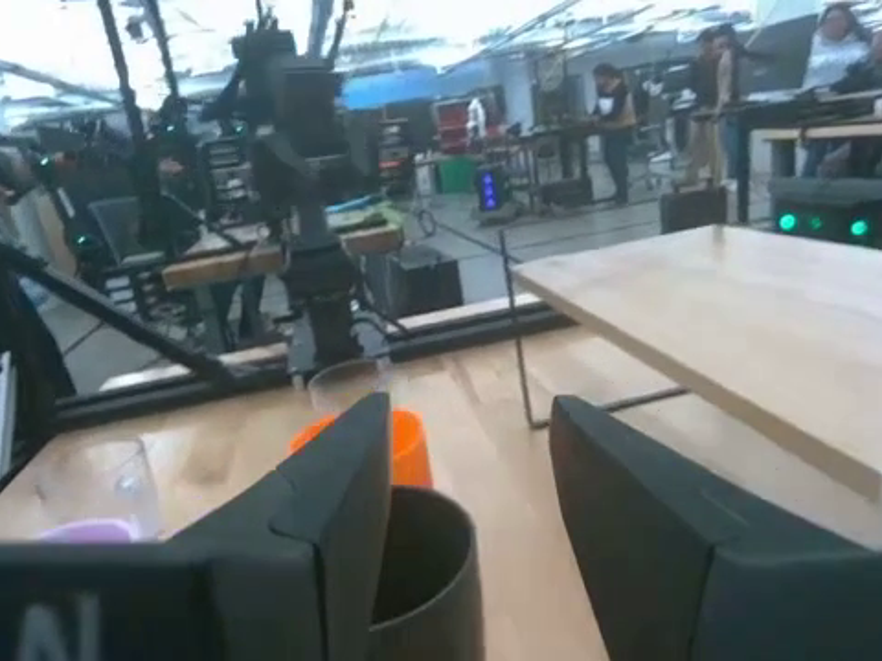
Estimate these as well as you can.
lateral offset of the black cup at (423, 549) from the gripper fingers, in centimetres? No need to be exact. left: 1 cm
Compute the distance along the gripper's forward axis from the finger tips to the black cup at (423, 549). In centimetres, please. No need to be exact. approx. 9 cm
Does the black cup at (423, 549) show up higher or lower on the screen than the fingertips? lower
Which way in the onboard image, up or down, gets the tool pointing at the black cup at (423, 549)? down
